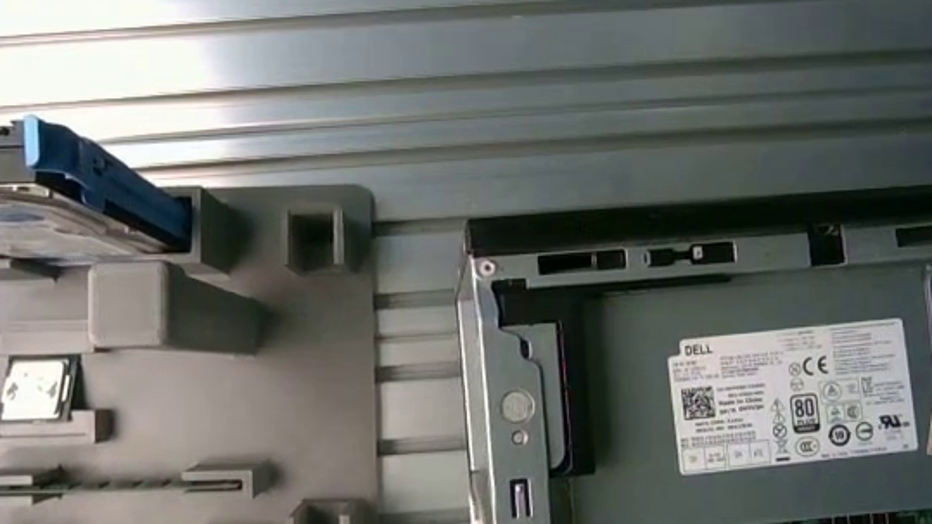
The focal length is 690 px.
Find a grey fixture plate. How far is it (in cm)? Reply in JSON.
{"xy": [178, 407], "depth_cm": 36.6}
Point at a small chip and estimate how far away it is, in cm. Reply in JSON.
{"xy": [37, 395], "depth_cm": 35.5}
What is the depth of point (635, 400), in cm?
21.6
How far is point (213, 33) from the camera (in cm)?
38.1
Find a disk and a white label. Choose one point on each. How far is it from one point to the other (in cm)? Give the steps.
Disk: at (30, 191), depth ≈ 22.6 cm
White label: at (765, 407), depth ≈ 21.7 cm
Difference in the image plane ≈ 25.1 cm
Depth difference = 22.6 - 21.7 = 0.9 cm
Total distance = sqrt(difference in the image plane^2 + depth difference^2) = sqrt(25.1^2 + 0.9^2) = 25.1 cm
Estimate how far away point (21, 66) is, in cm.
37.9
